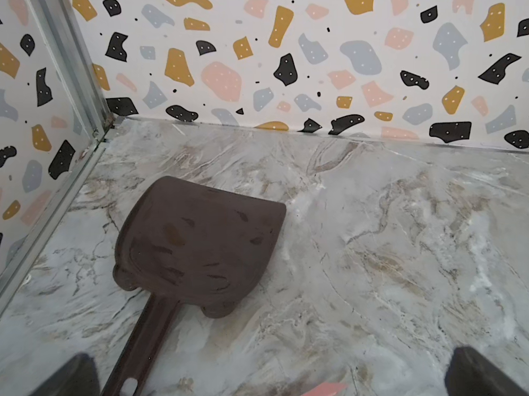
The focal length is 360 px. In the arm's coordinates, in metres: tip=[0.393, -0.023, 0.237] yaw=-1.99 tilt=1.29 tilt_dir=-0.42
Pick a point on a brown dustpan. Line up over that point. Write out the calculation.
Brown dustpan: at (193, 244)
Where the gripper would land: below the image
Offset right in the image: about -0.076 m
Offset up in the image: about 0.197 m
Image right, in the arm's axes = (cos(yaw), sin(yaw)) = (cos(-1.99), sin(-1.99)) = (-0.407, -0.913)
Image up, in the arm's axes = (-sin(yaw), cos(yaw)) = (0.913, -0.407)
Move = offset right * image right + offset up * image up = -0.076 * (-0.407, -0.913) + 0.197 * (0.913, -0.407) = (0.211, -0.011) m
Target = tip + move = (0.393, -0.023) + (0.211, -0.011) = (0.604, -0.034) m
Length of the move = sqrt(0.211^2 + (-0.011)^2) = 0.211 m
Lined up to begin with (within 0.02 m)? 0.211 >= 0.02, so no
